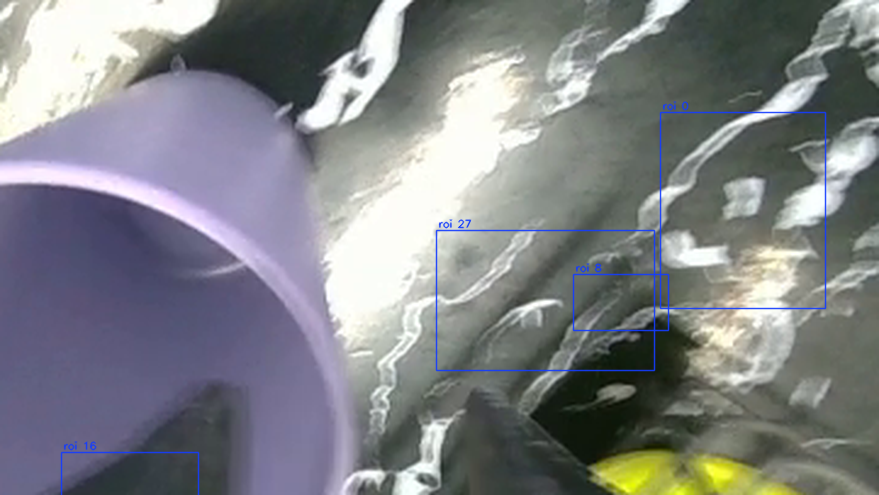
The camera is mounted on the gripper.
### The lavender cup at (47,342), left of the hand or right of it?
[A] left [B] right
[A]

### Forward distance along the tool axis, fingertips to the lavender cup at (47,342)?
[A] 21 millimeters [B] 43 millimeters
[B]

